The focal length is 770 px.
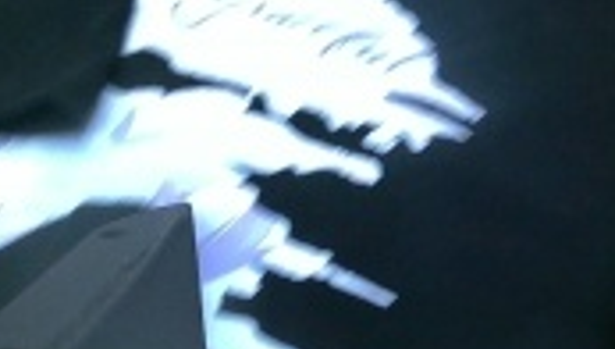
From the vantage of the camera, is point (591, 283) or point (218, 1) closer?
point (591, 283)

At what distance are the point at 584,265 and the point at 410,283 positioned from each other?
0.042 meters

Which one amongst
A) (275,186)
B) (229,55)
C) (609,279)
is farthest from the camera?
(229,55)

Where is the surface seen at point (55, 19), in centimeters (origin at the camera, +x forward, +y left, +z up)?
(26.8, 8.0, 5.0)

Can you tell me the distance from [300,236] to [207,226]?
2.5 cm

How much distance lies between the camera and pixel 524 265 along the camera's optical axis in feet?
0.586

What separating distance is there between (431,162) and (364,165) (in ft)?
0.060

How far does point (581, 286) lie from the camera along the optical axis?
0.171 metres

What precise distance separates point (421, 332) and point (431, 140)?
0.194 ft

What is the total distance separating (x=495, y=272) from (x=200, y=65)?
0.117 m

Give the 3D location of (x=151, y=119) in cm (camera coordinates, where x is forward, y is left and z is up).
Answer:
(23.5, 4.4, 1.6)

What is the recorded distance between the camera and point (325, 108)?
22.5cm

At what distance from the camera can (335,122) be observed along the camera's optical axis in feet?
0.724

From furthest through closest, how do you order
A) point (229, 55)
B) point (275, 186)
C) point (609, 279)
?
point (229, 55)
point (275, 186)
point (609, 279)

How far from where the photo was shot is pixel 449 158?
0.672 feet

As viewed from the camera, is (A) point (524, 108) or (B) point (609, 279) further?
(A) point (524, 108)

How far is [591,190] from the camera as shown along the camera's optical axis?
0.188 m

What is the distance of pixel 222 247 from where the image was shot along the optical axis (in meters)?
0.200

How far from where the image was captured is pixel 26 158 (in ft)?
0.764

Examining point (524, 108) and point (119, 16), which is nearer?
point (524, 108)

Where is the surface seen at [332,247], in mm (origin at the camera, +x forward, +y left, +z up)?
(193, -7, -18)

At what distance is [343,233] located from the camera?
19.6 cm

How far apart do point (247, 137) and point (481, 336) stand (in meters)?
0.091
